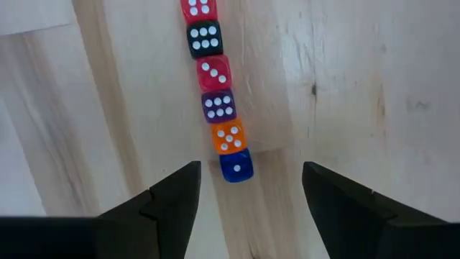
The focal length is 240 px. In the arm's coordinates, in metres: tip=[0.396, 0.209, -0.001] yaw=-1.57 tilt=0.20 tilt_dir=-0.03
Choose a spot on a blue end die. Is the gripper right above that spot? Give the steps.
Blue end die: at (235, 162)
Going straight down, the gripper lands at: (255, 171)
Gap right in the picture ≈ -0.009 m
Gap up in the picture ≈ 0.005 m
Picture right, in the arm's axes = (cos(yaw), sin(yaw)) = (cos(-1.57), sin(-1.57)) = (0.001, -1.000)
Picture up, in the arm's axes = (-sin(yaw), cos(yaw)) = (1.000, 0.001)
Move = gap right × picture right + gap up × picture up = -0.009 × (0.001, -1.000) + 0.005 × (1.000, 0.001) = (0.005, 0.009) m
Target = tip + move = (0.396, 0.209) + (0.005, 0.009) = (0.401, 0.218) m
Distance to move = √(0.005² + 0.009²) = 0.010 m
Lined up (within 0.02 m)? 0.010 < 0.02, so yes
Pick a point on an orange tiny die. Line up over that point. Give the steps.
Orange tiny die: at (228, 139)
Going straight down, the gripper lands at: (255, 171)
Gap right in the picture ≈ -0.012 m
Gap up in the picture ≈ 0.016 m
Picture right, in the arm's axes = (cos(yaw), sin(yaw)) = (cos(-1.57), sin(-1.57)) = (0.001, -1.000)
Picture up, in the arm's axes = (-sin(yaw), cos(yaw)) = (1.000, 0.001)
Move = gap right × picture right + gap up × picture up = -0.012 × (0.001, -1.000) + 0.016 × (1.000, 0.001) = (0.016, 0.012) m
Target = tip + move = (0.396, 0.209) + (0.016, 0.012) = (0.412, 0.221) m
Distance to move = √(0.016² + 0.012²) = 0.02000 m
Lined up before the move (within 0.02 m)? 0.02000 ≥ 0.02, so no
